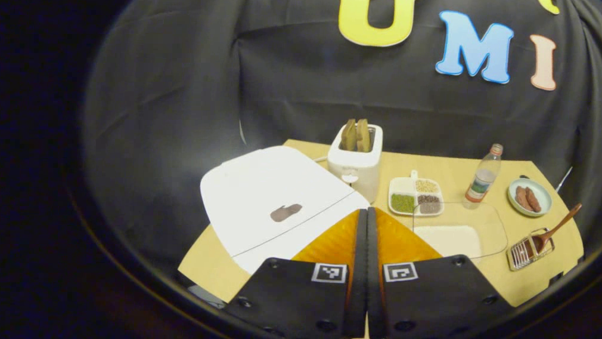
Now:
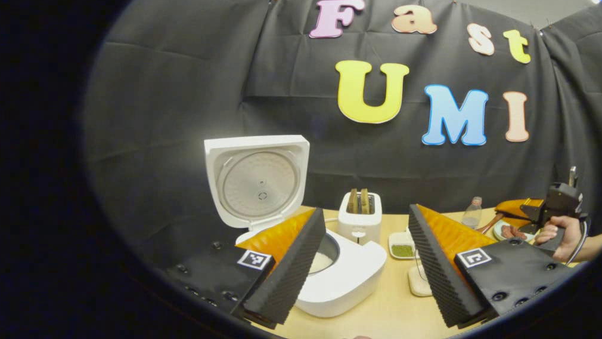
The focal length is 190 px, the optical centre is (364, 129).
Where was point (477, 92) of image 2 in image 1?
[501, 27]
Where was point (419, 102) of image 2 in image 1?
[433, 27]
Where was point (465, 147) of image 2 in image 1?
[485, 82]
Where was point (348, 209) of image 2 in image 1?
[341, 145]
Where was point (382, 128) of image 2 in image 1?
[390, 53]
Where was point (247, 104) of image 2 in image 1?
[242, 40]
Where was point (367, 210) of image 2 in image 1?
[364, 146]
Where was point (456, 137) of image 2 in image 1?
[475, 70]
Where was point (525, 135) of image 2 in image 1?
[552, 85]
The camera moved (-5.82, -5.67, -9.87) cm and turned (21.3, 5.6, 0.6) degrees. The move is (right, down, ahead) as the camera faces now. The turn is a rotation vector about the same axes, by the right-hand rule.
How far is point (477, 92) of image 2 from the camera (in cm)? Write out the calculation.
In image 1: (501, 27)
Lens distortion: too large to triangulate
Estimated depth ~ 85.6 cm
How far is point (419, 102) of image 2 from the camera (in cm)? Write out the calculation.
In image 1: (433, 27)
Lens distortion: too large to triangulate
Estimated depth ~ 90.1 cm
